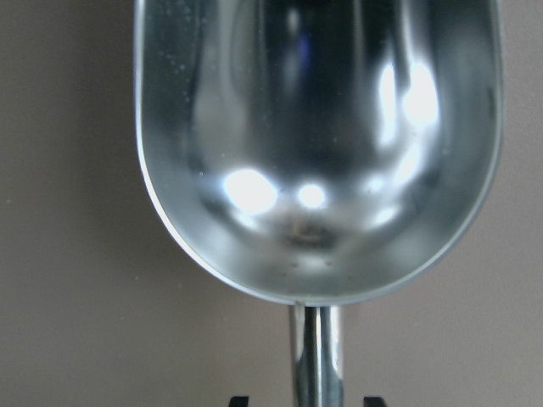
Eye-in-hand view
**Question:** Looking at this photo, what's the depth of the surface at (487, 301)?
A) 16.9 cm
B) 8.5 cm
C) 12.0 cm
D) 6.1 cm
**Answer:** A)

**Question:** What's the distance to the surface at (168, 108) from the camera position?
A) 6.7 cm
B) 13.2 cm
C) 9.4 cm
**Answer:** B)

**Question:** Out of the surface at (373, 181) and the surface at (215, 326), which is closer in?
A) the surface at (373, 181)
B) the surface at (215, 326)
**Answer:** A)

**Question:** State how much farther from the camera the surface at (5, 371) is than the surface at (517, 49).
A) 15.4 cm
B) 7.1 cm
C) 3.2 cm
**Answer:** B)

**Question:** How far away does the surface at (502, 259) sit from the point where this was shot?
A) 16.1 cm
B) 27.2 cm
C) 45.8 cm
**Answer:** A)

**Question:** Let me check the distance from the surface at (517, 49) to the surface at (502, 259).
A) 8.1 cm
B) 15.9 cm
C) 60.2 cm
D) 30.9 cm
**Answer:** A)

